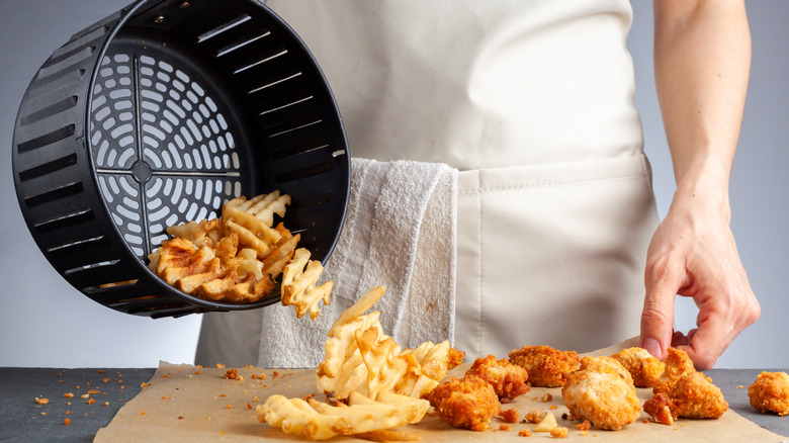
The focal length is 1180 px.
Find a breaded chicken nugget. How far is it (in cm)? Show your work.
Location: (684, 392)
Endpoints: (655, 383), (727, 408)
Size in pixels = √((727 − 655)² + (408 − 383)²) = 76 px
Physical size ≈ 6.0 cm
Depth = focal length × physical size ÷ size in pixels = 1180 × 6.0 ÷ 76 = 93.2 cm
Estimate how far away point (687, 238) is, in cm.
110.8
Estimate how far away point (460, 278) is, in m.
1.195
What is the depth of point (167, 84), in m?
1.066
